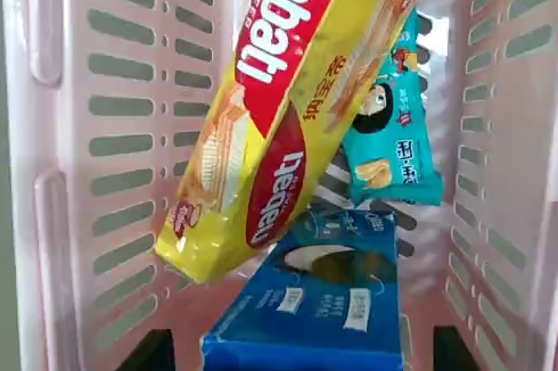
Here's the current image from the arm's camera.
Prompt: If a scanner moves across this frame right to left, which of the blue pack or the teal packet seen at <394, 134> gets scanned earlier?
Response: the teal packet

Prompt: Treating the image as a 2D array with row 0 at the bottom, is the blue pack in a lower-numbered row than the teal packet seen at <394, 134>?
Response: yes

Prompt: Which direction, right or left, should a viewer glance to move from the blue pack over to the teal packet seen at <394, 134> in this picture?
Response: right

